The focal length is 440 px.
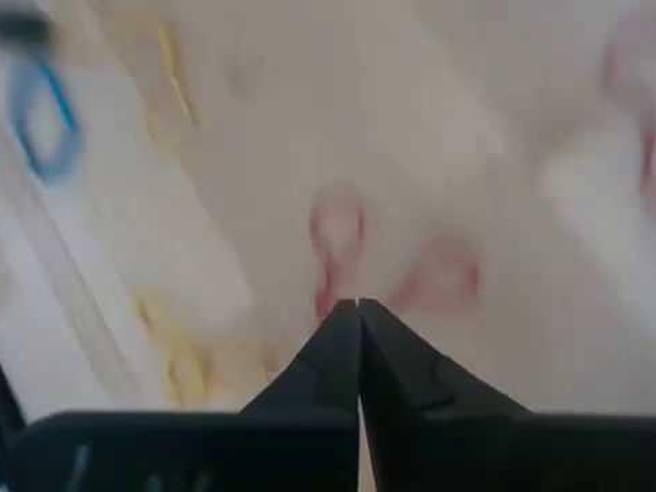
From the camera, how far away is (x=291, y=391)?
0.200 ft

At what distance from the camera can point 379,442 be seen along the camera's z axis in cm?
8.1

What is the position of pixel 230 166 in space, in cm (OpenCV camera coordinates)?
(-5.1, -4.2, 22.9)

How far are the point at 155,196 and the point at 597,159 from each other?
0.21 metres

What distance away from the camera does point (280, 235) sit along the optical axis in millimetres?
223

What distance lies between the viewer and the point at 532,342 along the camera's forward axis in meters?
0.19

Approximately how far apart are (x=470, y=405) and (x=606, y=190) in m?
0.16

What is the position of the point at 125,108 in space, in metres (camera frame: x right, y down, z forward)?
(-0.116, -0.078, 0.245)

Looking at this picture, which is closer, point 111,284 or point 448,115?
point 448,115

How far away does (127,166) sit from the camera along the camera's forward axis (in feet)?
0.81

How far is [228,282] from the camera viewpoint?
230mm

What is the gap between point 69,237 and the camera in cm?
25.8

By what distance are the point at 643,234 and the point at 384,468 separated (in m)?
0.16

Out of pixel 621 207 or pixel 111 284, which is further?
pixel 111 284

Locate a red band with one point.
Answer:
(339, 239)

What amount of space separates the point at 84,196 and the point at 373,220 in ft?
0.56

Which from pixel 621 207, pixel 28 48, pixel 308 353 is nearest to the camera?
pixel 308 353

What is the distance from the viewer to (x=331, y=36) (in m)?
0.21
